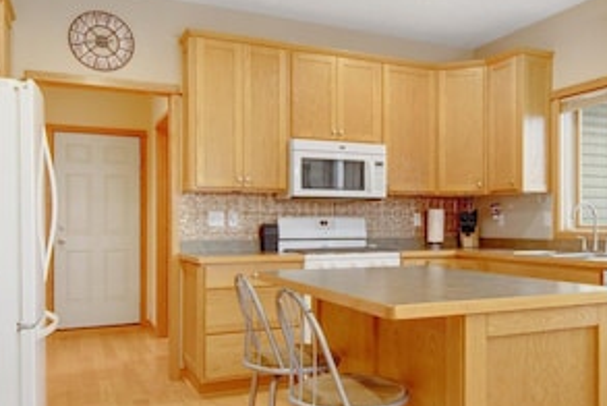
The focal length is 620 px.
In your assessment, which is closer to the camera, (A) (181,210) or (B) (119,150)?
(A) (181,210)

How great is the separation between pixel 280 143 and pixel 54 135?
2.70 m

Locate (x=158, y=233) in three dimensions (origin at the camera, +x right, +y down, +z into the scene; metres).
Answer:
(-1.35, 0.29, 6.17)

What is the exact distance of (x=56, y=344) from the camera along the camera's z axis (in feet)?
18.9

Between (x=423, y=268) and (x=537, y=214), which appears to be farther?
(x=537, y=214)

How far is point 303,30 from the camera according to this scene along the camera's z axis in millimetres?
5003

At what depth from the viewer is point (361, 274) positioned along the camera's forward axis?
2441mm

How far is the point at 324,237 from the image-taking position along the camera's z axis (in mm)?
4958

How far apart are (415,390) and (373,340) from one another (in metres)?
0.35

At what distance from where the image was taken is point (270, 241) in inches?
183

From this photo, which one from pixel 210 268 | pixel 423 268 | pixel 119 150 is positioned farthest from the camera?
pixel 119 150

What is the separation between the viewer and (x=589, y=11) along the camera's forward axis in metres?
4.24

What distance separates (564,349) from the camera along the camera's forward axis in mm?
1805

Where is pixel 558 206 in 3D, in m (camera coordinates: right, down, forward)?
(1.98, 0.02, 4.56)

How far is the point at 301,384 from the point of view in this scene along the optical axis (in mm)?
1929

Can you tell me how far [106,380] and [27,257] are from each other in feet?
6.51

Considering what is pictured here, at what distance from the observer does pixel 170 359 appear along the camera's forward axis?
4576 millimetres

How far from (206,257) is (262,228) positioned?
2.34 ft

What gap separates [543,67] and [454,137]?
0.90 metres

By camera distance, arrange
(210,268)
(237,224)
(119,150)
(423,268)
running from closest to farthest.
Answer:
1. (423,268)
2. (210,268)
3. (237,224)
4. (119,150)

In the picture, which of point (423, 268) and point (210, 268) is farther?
point (210, 268)

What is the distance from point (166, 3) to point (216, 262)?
1.93 m

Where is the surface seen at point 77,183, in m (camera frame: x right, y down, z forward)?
(-2.16, -0.19, 6.38)
